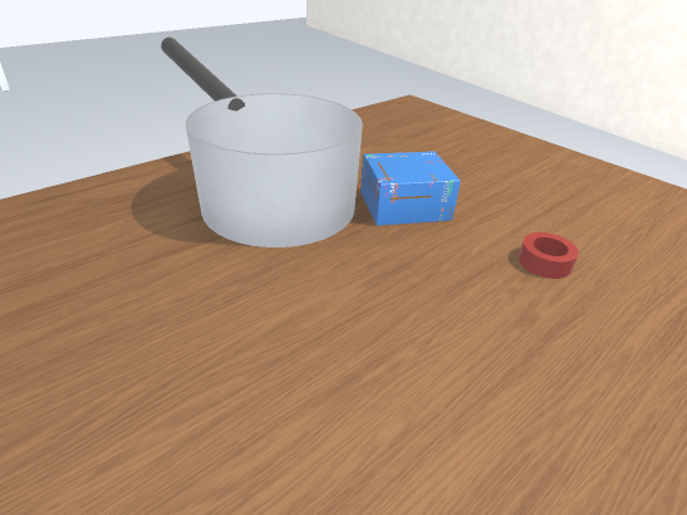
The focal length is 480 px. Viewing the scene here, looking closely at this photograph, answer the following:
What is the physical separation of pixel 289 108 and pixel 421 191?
0.602ft

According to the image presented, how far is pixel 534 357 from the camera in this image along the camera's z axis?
0.36 meters

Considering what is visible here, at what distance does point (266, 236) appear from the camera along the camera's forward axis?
456mm

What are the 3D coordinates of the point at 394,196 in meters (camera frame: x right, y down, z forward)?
(0.052, -0.062, 0.488)

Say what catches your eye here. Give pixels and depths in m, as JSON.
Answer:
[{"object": "pot", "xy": [270, 182], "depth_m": 0.423}, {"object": "box", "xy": [408, 187], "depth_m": 0.486}]

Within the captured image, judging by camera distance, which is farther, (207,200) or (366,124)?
(366,124)

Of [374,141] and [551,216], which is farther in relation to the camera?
[374,141]

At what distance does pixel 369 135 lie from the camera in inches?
28.13

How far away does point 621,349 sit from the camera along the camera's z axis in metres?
0.37

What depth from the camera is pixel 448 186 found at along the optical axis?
0.49 m

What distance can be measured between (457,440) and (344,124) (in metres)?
0.35

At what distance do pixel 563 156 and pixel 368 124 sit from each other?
0.936 ft

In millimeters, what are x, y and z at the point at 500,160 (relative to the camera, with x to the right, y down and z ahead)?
(213, -133, 660)

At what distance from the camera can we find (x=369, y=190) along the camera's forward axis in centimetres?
52.0

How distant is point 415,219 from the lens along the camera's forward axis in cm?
50.9

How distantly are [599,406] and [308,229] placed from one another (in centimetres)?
27.9

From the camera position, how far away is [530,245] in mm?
451

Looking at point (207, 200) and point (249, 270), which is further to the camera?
point (207, 200)
